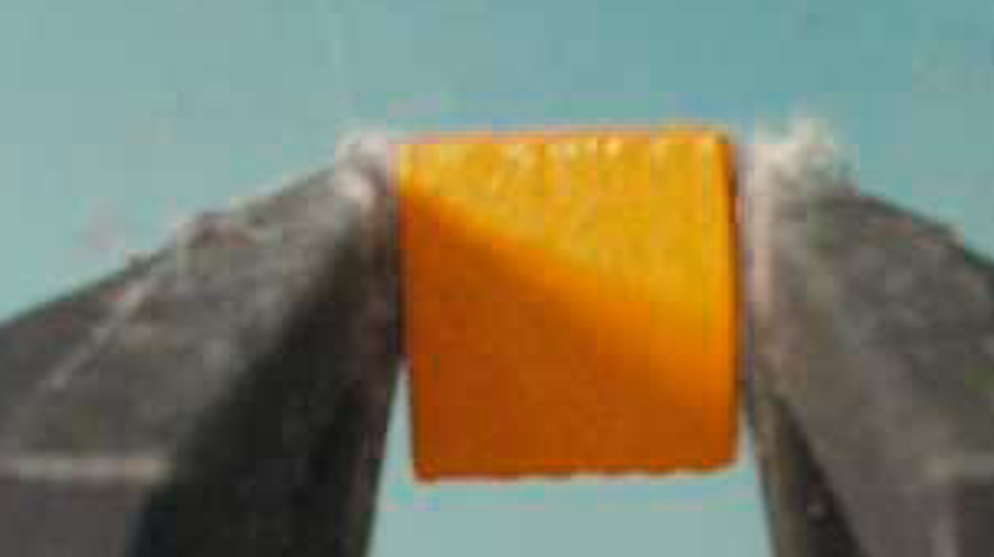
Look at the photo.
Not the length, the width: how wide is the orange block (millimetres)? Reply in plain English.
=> Somewhere near 22 mm.
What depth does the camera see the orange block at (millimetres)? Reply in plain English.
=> 141 mm from the camera.
